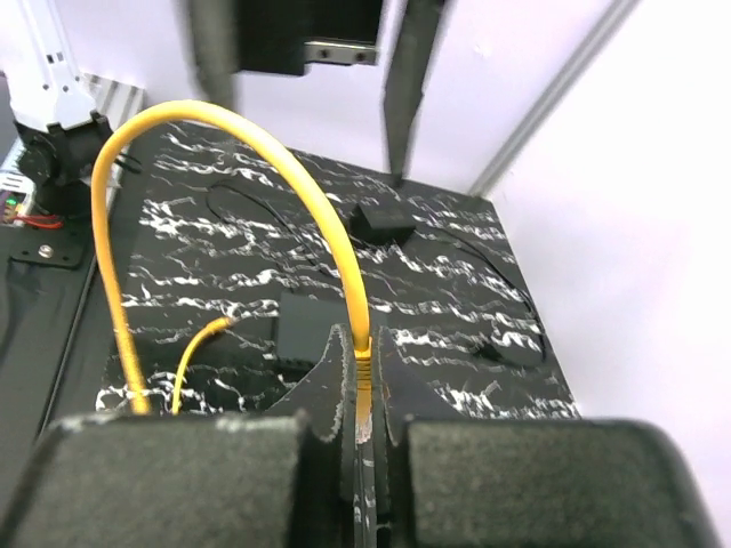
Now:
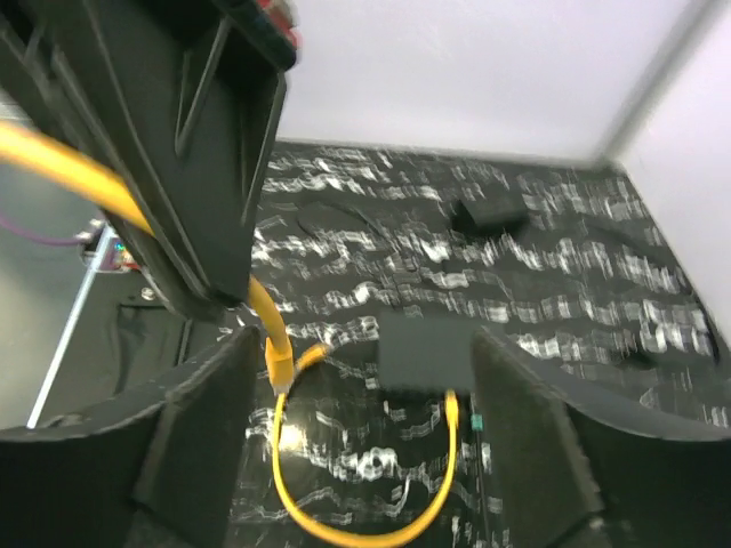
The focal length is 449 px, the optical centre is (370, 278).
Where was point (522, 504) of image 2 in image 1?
on the gripper
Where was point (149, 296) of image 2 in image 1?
[46, 253]
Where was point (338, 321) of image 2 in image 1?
[241, 300]
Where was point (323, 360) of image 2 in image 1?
[225, 330]
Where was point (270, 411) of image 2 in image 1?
[170, 374]
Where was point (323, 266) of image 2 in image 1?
[230, 248]
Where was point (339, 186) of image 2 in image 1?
[250, 176]
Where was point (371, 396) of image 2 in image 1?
[268, 368]
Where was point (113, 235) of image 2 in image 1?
[3, 187]
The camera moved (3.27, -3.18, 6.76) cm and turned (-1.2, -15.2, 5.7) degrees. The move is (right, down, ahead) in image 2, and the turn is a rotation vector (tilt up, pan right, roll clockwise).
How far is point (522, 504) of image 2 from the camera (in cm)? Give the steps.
In image 1: it moves with the camera, so can't triangulate
Depth by eye ~ 10.1 cm
